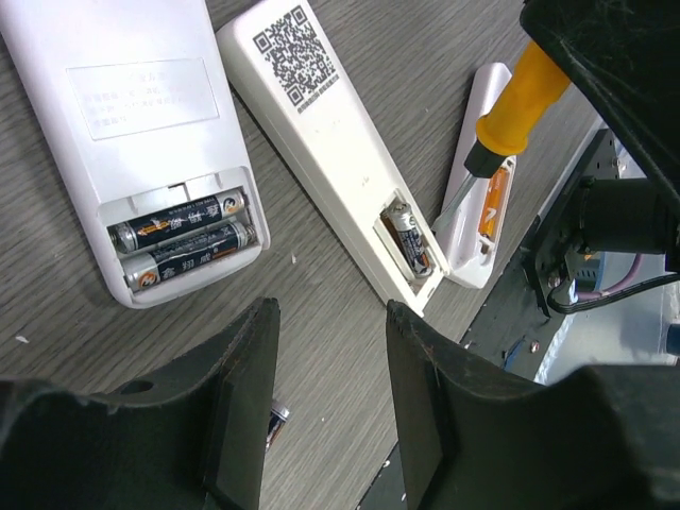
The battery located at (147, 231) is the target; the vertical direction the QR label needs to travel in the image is down.
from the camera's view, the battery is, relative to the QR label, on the left.
